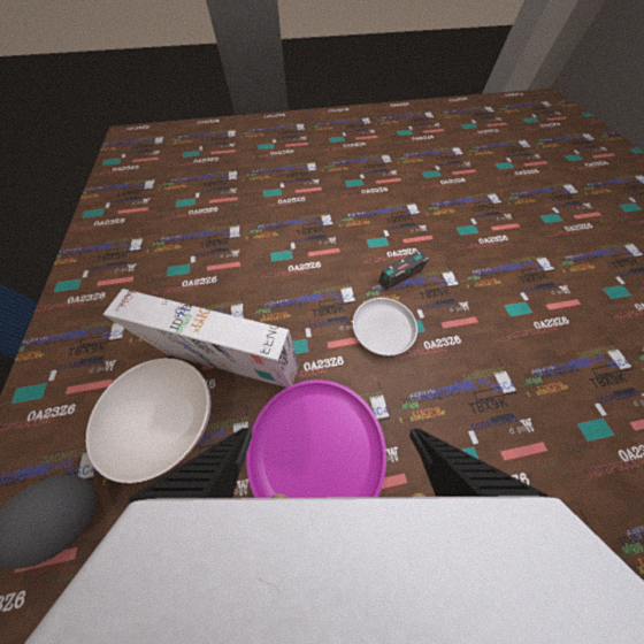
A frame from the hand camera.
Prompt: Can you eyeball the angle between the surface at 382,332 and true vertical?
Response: 90 degrees

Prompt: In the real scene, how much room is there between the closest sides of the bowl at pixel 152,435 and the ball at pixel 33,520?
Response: 2 centimetres

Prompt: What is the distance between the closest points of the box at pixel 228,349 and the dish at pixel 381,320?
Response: 9 centimetres

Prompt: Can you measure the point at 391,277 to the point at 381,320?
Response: 6 centimetres

